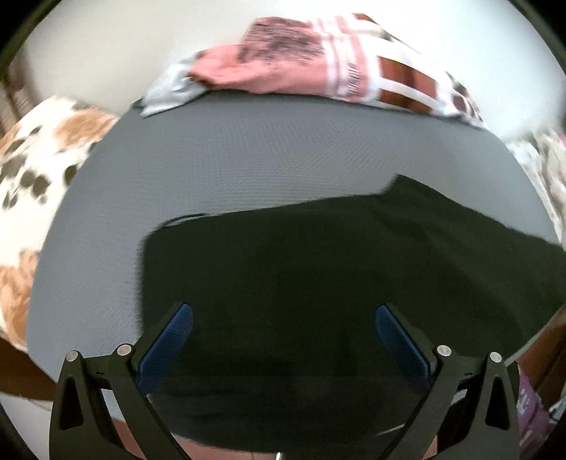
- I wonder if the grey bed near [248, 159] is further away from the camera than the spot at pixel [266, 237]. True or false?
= true
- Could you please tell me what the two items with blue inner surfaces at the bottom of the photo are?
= They appear to be the fingers of a gripper.
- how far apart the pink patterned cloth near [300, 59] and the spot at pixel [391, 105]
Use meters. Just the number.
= 0.198
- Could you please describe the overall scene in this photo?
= A large black cloth is spread over a flat grey padded surface that looks like a bed, with a folded, patterned fabric along the far edge and a spotted fabric at the left. Two dark gripper arms with blue inner pads reach in from the bottom of the view.
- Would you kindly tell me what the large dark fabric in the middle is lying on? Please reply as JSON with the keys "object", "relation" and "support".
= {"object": "black cloth", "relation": "on", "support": "grey padded surface"}
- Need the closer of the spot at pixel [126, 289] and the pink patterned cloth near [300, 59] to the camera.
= spot at pixel [126, 289]
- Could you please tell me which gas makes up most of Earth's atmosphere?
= Nitrogen
